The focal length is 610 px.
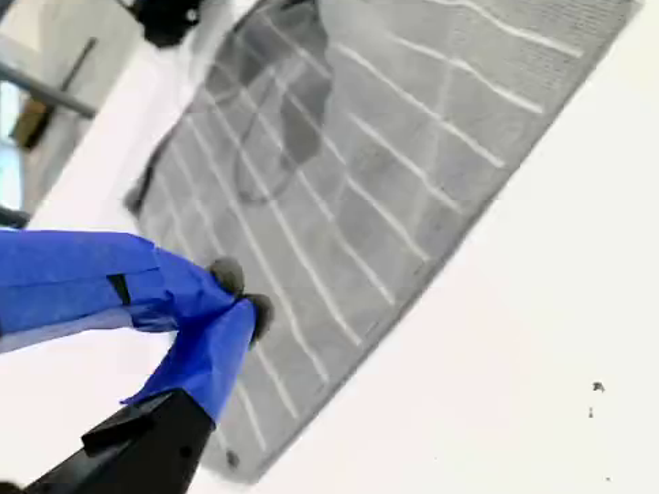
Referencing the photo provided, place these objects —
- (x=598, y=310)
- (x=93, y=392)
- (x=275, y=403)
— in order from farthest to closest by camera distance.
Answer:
(x=93, y=392) → (x=275, y=403) → (x=598, y=310)

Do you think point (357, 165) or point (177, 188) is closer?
point (357, 165)

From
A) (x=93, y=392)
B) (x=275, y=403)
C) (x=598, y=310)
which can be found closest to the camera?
(x=598, y=310)

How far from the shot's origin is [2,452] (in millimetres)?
509

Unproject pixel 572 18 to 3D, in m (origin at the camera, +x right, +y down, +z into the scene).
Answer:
(0.096, -0.091, 0.250)

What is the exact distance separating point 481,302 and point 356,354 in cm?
6.3

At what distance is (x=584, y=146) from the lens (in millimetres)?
232

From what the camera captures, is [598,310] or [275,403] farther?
[275,403]

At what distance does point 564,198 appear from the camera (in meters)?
0.23

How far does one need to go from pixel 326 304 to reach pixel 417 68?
0.12 metres

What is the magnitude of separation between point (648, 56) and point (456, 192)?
8.4cm

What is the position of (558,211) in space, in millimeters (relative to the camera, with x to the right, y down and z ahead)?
(84, -13, 232)

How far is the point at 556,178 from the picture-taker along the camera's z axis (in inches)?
9.29

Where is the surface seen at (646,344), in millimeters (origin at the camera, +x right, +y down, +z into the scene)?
(99, 31, 200)

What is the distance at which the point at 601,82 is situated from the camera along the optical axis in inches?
9.22

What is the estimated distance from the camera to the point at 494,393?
9.03 inches

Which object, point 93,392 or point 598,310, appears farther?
point 93,392

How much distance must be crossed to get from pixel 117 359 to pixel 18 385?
0.17 meters

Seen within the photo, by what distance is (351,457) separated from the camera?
26.2cm

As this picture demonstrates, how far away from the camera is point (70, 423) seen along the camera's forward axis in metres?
0.44

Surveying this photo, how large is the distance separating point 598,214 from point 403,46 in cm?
14.0

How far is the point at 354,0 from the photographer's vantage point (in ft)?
1.14

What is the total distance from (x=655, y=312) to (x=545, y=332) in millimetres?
36
